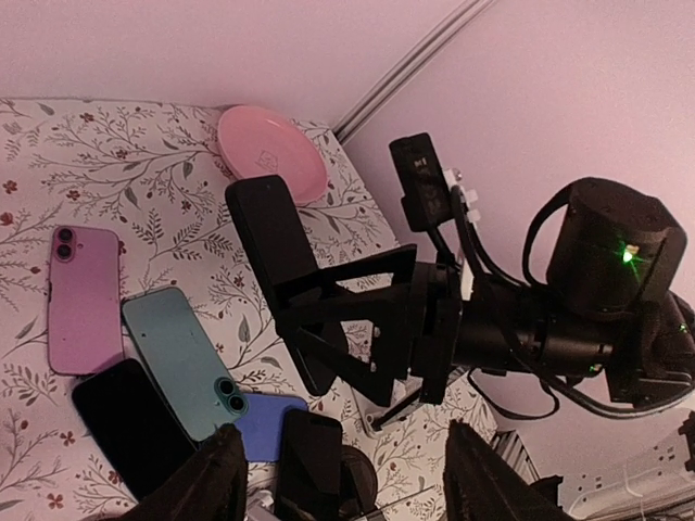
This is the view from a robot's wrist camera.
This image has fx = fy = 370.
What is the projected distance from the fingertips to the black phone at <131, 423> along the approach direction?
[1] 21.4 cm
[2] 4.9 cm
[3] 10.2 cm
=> [3]
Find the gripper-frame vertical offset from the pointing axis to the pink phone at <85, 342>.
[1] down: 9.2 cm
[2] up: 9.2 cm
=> [1]
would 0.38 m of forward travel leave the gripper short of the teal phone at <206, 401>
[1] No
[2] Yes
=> [1]
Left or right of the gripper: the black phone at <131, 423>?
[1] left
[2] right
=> [1]
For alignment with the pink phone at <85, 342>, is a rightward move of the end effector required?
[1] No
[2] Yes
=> [1]
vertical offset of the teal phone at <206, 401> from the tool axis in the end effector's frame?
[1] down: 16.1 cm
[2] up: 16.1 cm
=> [1]
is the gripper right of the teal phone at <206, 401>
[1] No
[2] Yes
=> [2]
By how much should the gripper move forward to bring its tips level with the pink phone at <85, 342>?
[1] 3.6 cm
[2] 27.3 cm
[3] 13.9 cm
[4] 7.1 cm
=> [3]
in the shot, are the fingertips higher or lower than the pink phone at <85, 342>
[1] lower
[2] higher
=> [1]
